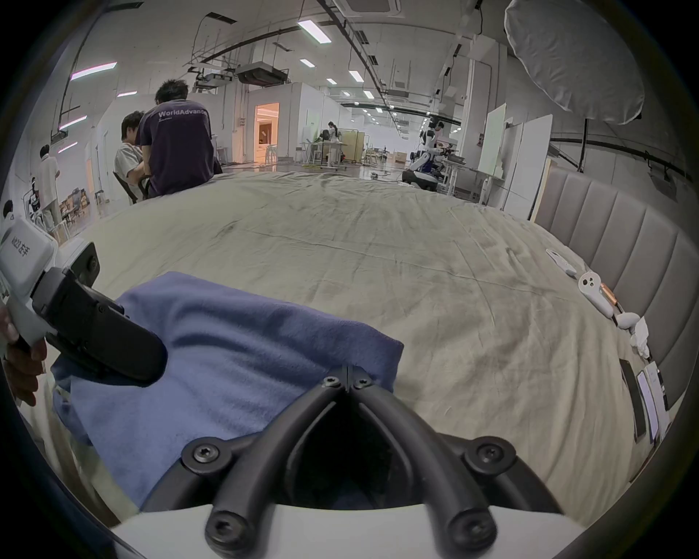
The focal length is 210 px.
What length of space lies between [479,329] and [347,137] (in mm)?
7164

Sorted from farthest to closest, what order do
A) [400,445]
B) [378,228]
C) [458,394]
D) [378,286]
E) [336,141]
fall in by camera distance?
[336,141] > [378,228] > [378,286] > [458,394] > [400,445]

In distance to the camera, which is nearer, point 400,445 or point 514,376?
point 400,445

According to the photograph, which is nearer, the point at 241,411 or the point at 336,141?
the point at 241,411

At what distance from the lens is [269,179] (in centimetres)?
72.8

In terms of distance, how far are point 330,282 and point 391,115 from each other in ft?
24.067

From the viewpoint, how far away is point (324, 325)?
0.131m

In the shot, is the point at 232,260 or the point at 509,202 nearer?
the point at 232,260

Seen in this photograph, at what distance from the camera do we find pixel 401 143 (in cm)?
551.1

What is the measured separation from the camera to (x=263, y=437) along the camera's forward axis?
0.052m

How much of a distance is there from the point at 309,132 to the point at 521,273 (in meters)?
7.522

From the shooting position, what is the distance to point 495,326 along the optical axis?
0.187 metres

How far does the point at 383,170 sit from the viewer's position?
5.119 m

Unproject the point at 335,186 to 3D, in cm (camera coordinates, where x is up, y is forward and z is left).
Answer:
(32.1, 66.2, 4.9)

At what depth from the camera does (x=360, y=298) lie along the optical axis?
0.204 metres

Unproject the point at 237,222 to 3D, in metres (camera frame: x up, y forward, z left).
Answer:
(0.105, 0.333, 0.205)

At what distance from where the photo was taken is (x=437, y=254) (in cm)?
30.9

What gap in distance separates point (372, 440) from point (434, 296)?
0.601 ft

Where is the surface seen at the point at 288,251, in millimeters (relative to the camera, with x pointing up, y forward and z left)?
(37, 264, 82)

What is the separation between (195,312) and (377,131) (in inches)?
287.75

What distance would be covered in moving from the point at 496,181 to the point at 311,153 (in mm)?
5202

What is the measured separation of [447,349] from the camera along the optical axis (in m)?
0.160

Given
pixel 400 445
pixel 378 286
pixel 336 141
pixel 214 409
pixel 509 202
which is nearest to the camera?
pixel 400 445
